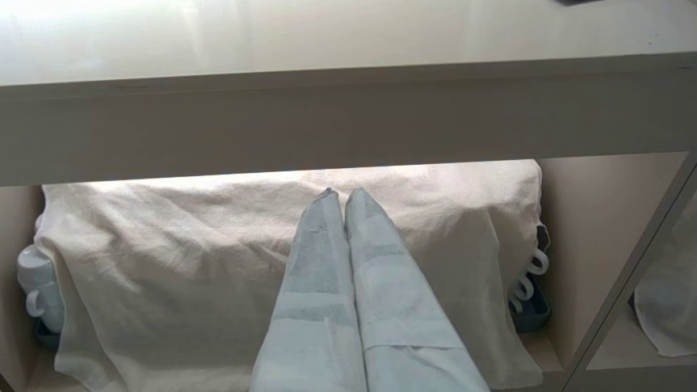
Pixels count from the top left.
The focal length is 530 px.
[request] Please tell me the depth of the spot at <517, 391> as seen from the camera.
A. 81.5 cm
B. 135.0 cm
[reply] A
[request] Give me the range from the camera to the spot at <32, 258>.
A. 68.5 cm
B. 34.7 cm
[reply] A
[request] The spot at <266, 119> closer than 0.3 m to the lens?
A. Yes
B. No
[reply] B
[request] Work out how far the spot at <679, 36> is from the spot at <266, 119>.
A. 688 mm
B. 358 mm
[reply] B
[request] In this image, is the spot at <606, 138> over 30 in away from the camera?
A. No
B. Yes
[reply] A
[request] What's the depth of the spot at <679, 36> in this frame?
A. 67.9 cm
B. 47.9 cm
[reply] B
